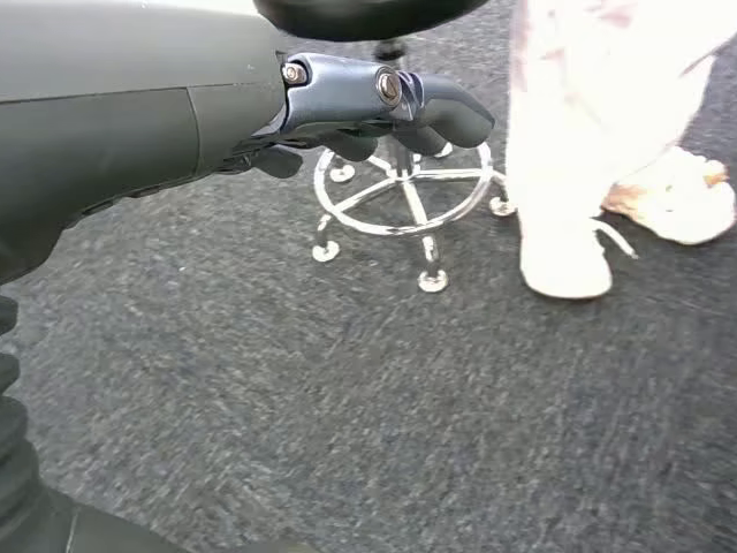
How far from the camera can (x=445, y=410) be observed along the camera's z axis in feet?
2.499

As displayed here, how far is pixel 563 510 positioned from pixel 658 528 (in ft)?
0.368

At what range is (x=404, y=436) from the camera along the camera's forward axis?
2.446 feet

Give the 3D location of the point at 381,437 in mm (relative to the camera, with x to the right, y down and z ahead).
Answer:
(19, 243, 751)

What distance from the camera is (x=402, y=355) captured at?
32.65 inches

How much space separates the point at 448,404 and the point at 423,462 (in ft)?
0.317

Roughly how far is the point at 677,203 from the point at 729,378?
298 millimetres

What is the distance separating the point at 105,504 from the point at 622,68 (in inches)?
37.67

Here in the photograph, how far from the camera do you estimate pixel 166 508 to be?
729mm

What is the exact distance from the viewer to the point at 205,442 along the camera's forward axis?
78.6cm

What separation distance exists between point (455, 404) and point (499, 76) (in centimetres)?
87.2

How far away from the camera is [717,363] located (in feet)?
2.447

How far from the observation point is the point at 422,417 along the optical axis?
2.493ft

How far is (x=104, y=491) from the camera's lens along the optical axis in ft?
2.496

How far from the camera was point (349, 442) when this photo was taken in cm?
75.1

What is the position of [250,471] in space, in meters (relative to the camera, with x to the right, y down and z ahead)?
(-0.180, 0.297, 0.747)

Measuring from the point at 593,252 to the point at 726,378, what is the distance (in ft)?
0.846

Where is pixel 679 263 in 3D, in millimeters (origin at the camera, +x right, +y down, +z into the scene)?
(533, -23, 860)
